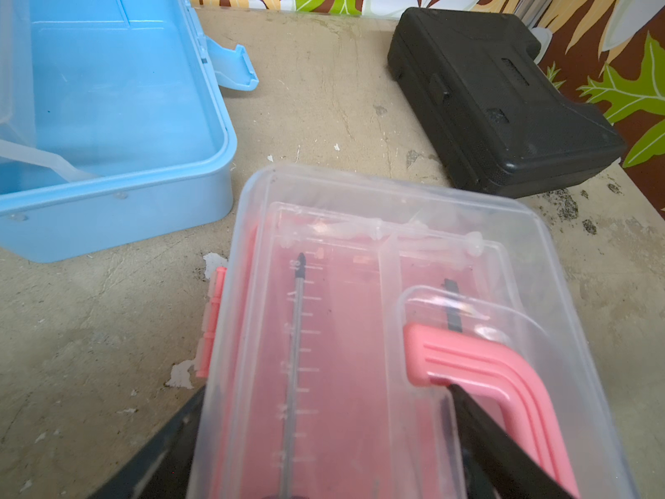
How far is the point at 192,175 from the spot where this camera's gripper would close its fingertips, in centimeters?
14.1

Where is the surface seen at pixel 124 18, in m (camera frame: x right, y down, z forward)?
(-0.223, -0.233, 0.297)

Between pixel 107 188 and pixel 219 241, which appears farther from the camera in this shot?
pixel 219 241

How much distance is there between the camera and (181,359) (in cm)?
18.6

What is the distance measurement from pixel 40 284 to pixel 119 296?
4.9 centimetres

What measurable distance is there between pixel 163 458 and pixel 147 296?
159mm

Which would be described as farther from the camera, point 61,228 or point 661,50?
point 661,50

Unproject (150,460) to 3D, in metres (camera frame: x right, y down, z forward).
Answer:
(-0.042, 0.046, 0.065)

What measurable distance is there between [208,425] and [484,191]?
28.7 centimetres

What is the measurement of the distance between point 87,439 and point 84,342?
0.173 feet

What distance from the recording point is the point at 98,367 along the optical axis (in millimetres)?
175

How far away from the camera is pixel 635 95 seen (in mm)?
434

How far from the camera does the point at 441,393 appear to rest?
0.096 m

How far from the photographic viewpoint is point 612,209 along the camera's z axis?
1.167 feet

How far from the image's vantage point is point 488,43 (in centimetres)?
32.8

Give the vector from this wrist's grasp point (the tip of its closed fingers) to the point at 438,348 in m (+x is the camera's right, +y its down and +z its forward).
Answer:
(0.037, -0.017, 0.002)

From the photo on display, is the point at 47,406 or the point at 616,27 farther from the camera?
the point at 616,27

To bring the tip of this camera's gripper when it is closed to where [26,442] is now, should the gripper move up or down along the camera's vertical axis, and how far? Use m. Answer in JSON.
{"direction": "down", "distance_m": 0.050}

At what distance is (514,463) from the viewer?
0.064 m

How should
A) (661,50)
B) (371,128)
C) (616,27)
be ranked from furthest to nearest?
(616,27), (661,50), (371,128)

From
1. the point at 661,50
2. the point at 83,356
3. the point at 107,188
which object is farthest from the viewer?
the point at 661,50

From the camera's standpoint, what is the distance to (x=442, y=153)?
0.311 m

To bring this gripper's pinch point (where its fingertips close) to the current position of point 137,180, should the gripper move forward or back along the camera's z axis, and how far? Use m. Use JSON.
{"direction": "forward", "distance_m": 0.060}

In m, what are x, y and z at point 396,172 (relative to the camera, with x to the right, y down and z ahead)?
(0.068, -0.077, 0.297)

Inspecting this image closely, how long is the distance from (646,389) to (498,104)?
284mm

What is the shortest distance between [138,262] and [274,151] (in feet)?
0.481

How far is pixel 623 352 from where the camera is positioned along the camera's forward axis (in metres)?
0.268
